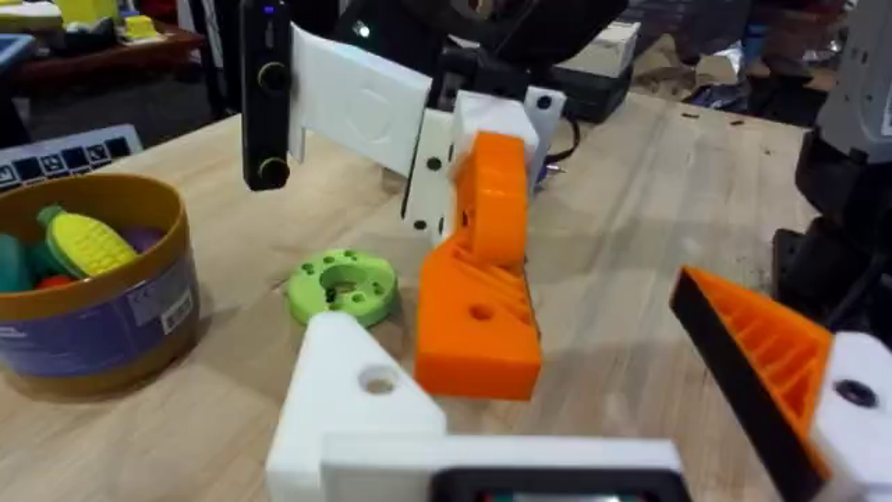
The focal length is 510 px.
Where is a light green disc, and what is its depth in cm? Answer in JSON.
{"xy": [342, 285], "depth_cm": 43.2}
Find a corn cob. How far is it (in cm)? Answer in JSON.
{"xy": [84, 240], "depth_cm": 31.9}
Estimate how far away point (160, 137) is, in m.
2.709
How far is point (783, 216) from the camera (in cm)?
57.8
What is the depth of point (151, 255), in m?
0.303
